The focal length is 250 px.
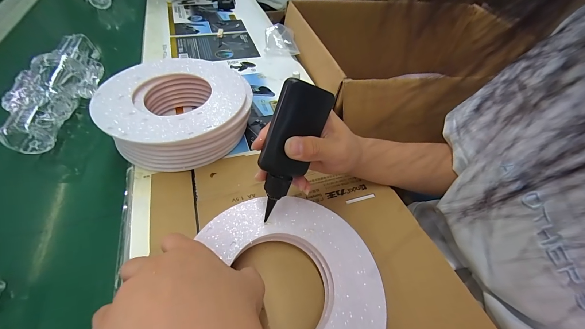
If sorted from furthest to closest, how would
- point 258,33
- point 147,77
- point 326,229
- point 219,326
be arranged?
point 258,33 > point 147,77 > point 326,229 > point 219,326

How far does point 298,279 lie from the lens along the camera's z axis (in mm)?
262

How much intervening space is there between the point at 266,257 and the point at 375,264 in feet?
0.378

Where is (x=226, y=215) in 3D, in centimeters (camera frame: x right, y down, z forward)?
(-7.3, 5.6, 27.4)

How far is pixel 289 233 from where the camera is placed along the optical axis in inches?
10.55

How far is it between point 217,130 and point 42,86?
0.289 m

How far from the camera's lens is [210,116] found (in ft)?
1.042

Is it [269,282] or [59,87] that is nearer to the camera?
[269,282]

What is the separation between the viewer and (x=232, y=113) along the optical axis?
1.081 feet

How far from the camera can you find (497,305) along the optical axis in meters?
0.281

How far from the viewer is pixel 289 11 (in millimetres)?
667

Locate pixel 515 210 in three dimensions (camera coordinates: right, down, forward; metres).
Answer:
(0.231, 0.047, 0.257)

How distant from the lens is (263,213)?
27.9 centimetres

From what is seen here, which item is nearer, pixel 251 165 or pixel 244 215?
pixel 244 215

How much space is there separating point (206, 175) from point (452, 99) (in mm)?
466

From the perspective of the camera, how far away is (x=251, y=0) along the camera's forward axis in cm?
85.0

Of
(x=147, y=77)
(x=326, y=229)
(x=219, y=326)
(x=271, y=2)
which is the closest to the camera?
(x=219, y=326)

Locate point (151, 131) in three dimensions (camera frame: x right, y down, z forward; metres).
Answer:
(-0.165, -0.039, 0.292)

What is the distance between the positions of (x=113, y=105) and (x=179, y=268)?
0.256 metres

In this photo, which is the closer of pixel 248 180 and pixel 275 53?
pixel 248 180

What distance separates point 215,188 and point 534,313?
37.0 cm

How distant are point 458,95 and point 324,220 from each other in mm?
394

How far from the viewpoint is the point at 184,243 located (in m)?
0.206
